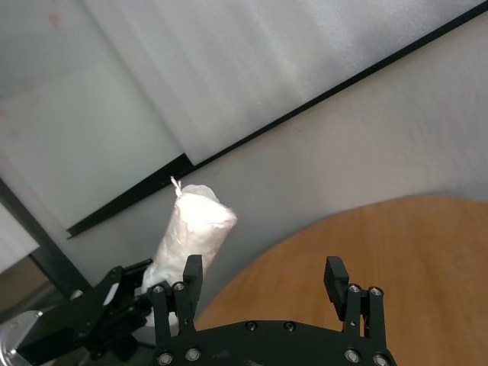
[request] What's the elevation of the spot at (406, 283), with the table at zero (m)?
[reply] about 0.000m
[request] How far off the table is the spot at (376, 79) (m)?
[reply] about 0.223m
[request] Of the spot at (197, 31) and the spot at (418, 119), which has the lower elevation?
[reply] the spot at (418, 119)
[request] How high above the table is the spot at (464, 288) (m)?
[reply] about 0.000m
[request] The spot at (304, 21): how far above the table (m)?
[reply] about 0.363m
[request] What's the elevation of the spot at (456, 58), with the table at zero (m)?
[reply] about 0.197m
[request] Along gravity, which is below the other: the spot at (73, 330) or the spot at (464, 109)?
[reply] the spot at (464, 109)
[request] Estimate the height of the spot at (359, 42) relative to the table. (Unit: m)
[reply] about 0.288m
